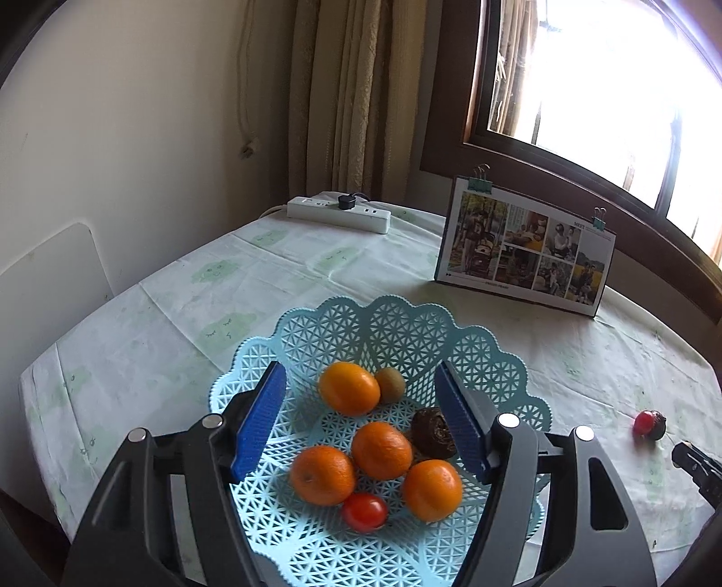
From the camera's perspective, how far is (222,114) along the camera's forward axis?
53.3 cm

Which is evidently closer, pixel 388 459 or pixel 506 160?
pixel 388 459

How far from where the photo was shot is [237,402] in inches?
3.32

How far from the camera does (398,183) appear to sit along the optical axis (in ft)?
2.43

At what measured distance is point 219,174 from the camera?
61.9cm

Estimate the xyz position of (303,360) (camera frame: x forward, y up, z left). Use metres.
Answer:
(0.204, -0.048, 0.041)

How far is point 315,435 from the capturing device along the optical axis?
179 mm

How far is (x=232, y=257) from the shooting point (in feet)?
1.18

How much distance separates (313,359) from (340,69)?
0.74m

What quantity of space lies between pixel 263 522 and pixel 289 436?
2.81 inches

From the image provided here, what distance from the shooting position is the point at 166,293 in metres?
0.28

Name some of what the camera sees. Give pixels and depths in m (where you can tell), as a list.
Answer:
- curtain (357,90): 0.557 m
- photo collage board (526,249): 0.325 m
- dark wrinkled fruit (432,432): 0.166 m
- small red tomato (364,511): 0.120 m
- window (609,90)
- white power strip (339,213): 0.463 m

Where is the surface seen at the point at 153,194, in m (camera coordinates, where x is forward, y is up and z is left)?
(0.478, 0.235, 0.472)

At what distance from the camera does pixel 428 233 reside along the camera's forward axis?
1.577 feet

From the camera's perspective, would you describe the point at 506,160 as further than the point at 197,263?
Yes

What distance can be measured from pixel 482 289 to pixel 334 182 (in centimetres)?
56.6

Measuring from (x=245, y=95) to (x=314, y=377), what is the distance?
74.1 cm

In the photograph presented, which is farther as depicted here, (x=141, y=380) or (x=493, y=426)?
(x=141, y=380)
